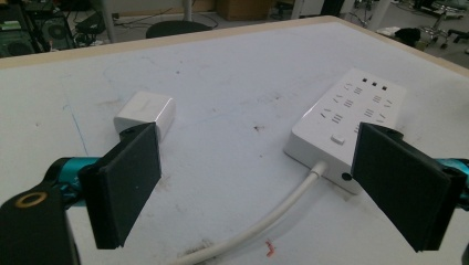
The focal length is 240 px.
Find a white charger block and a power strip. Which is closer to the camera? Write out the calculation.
White charger block: pixel (150, 107), depth ≈ 24.1 cm
Power strip: pixel (364, 98), depth ≈ 30.4 cm
Compare the depths: 24.1 < 30.4
Closer: white charger block
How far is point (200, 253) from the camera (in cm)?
16.3
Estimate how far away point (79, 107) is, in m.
0.268
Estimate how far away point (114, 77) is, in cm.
32.3
